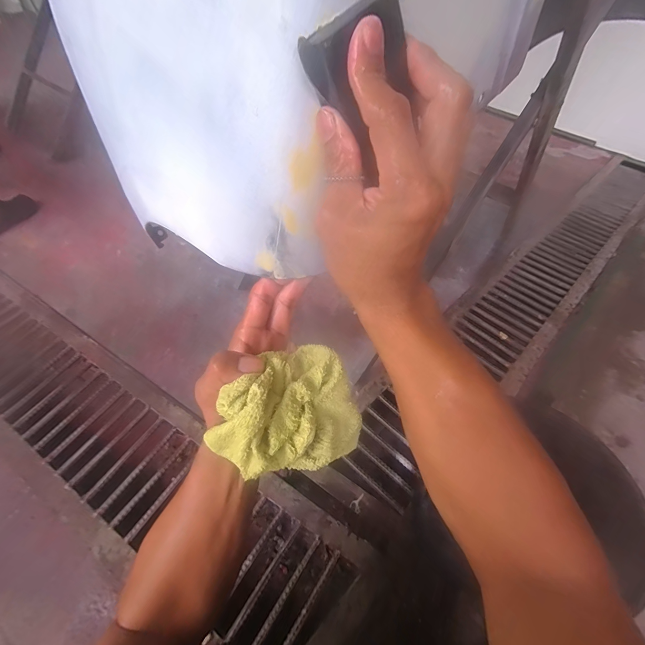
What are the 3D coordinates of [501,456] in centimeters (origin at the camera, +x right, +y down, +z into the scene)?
(11.3, 8.5, 19.7)

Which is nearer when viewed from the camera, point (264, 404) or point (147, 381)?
point (264, 404)

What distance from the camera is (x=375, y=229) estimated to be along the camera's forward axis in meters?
0.177

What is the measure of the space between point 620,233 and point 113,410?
2.184 meters

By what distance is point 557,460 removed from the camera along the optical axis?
0.557 meters

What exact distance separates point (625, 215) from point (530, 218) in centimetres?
52.0

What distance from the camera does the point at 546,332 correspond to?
3.494 ft

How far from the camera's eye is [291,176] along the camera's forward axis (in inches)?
8.02

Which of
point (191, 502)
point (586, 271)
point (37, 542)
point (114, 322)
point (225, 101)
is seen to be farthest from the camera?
point (586, 271)

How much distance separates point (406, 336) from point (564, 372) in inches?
41.39

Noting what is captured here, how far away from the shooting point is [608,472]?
0.494 m

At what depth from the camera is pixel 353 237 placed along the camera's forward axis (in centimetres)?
18.6

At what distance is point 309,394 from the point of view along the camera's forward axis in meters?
0.216

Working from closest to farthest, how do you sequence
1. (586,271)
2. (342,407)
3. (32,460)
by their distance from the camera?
(342,407)
(32,460)
(586,271)

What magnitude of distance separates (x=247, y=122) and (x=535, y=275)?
4.635ft

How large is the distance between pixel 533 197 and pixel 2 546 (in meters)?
2.361

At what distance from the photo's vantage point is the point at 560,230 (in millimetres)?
1474

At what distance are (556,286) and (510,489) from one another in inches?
52.17

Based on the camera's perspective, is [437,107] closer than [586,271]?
Yes

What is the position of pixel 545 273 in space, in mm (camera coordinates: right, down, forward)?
(913, -199, 1274)

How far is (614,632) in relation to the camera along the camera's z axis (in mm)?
169

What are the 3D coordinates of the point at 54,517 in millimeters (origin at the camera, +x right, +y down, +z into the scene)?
(-612, 447, 711)

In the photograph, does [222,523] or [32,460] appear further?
[32,460]
